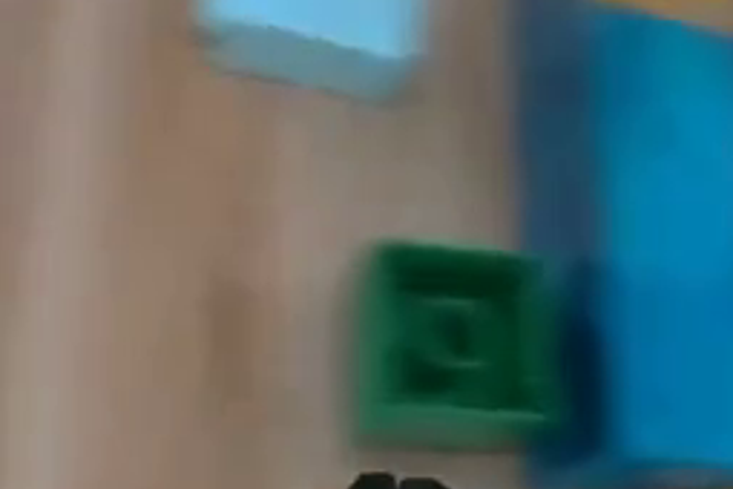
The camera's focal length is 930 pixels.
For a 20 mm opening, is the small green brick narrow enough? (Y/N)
N
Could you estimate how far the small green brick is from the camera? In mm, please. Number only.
167
